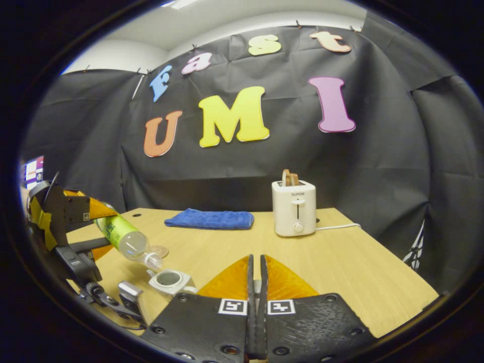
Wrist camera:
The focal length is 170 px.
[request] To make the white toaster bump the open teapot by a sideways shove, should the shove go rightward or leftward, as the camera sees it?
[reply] leftward
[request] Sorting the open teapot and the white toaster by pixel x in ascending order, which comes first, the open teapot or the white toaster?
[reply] the open teapot
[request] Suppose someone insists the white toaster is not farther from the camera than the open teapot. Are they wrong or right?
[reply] wrong
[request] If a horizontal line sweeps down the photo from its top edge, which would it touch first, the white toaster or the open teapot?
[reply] the white toaster
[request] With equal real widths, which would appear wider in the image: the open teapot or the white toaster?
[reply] the open teapot
